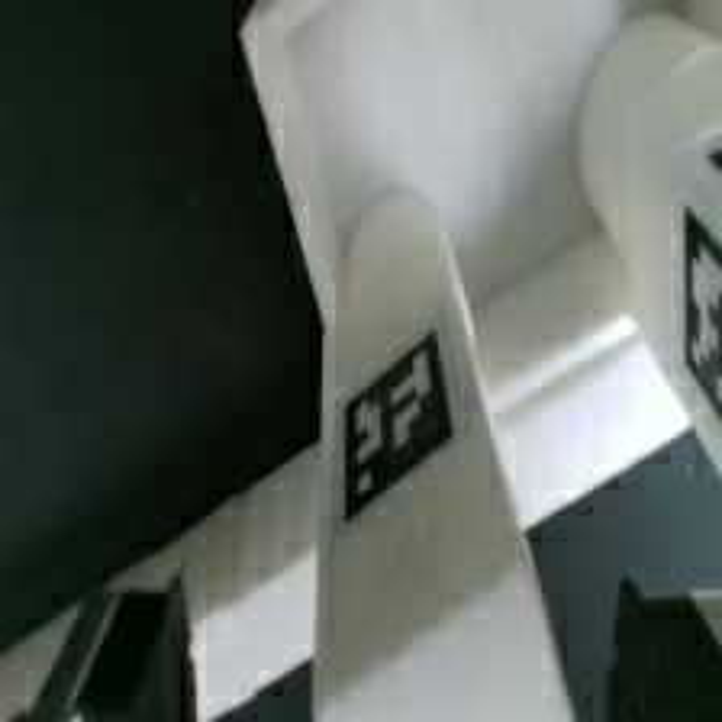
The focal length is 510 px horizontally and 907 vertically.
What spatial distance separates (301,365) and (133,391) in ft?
0.169

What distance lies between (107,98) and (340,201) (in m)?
0.061

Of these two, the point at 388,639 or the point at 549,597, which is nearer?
the point at 388,639

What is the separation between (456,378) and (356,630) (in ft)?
0.098

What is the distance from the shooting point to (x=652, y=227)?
103 millimetres

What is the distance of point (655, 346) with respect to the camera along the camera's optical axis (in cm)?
11.0

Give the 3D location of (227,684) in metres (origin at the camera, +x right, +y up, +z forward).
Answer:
(-0.041, -0.054, 0.149)

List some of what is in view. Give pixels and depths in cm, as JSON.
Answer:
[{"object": "long low white border wall", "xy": [323, 130], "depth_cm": 13.1}, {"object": "white square plastic chair post", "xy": [414, 485], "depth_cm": 7.9}]

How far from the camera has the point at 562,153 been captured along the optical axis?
0.439 feet

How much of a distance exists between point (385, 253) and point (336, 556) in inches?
2.11

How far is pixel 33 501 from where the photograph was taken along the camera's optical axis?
0.546 feet

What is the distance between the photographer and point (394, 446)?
0.085 m

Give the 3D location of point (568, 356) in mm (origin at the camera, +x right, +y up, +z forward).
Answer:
(48, 0, 122)

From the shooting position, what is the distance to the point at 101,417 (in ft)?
0.519

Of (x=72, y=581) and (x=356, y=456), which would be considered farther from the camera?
(x=72, y=581)

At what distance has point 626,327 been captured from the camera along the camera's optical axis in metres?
0.120

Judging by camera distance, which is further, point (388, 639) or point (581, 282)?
point (581, 282)

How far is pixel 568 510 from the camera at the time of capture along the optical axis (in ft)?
0.572
